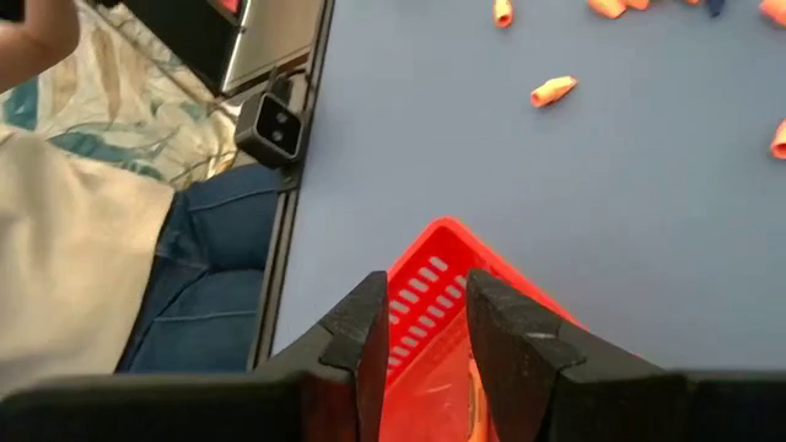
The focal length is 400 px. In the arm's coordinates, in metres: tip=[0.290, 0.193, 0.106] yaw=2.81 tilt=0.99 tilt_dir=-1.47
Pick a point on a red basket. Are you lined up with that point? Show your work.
Red basket: at (430, 338)
Spot straight below the gripper: (537, 352)
Offset right in the picture ≈ -0.053 m
Offset up in the picture ≈ 0.012 m
Picture right, in the arm's axes = (cos(yaw), sin(yaw)) = (cos(2.81), sin(2.81)) = (-0.946, 0.326)
Picture up, in the arm's axes = (-sin(yaw), cos(yaw)) = (-0.326, -0.946)
Move = offset right × picture right + offset up × picture up = -0.053 × (-0.946, 0.326) + 0.012 × (-0.326, -0.946) = (0.046, -0.029) m
Goal = tip + move = (0.290, 0.193) + (0.046, -0.029) = (0.336, 0.164) m
Distance to move = √(0.046² + (-0.029)²) = 0.054 m
Lined up (within 0.02 m)? 0.054 ≥ 0.02, so no
